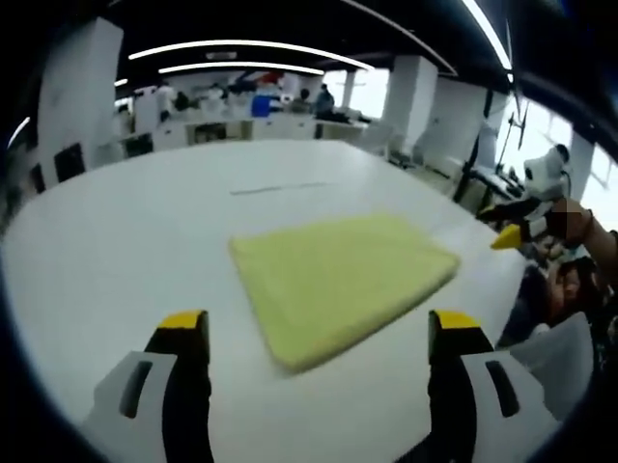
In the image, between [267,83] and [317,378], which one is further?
[267,83]

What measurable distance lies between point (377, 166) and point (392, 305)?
0.713 meters

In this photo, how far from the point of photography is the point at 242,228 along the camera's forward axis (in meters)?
0.362

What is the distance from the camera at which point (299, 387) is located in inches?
6.22

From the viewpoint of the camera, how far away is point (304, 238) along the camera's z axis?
1.162 ft

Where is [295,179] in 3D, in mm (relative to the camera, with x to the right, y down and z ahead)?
(-60, -134, 581)

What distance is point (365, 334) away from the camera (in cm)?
22.0

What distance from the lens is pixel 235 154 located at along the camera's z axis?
735 millimetres

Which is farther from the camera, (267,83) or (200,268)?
(267,83)

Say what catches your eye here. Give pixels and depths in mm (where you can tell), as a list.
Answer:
- round white table (116, 251)
- yellow garment (338, 275): 298 mm

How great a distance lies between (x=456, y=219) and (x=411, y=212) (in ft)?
0.580

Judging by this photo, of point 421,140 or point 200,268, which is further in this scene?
point 421,140

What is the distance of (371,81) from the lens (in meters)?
4.511

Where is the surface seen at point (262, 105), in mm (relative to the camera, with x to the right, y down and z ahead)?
(-654, -1445, 2090)

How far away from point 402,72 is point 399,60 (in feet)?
1.252

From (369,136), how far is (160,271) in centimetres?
272.8

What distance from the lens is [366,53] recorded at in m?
3.833

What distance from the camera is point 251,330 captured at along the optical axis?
205 mm
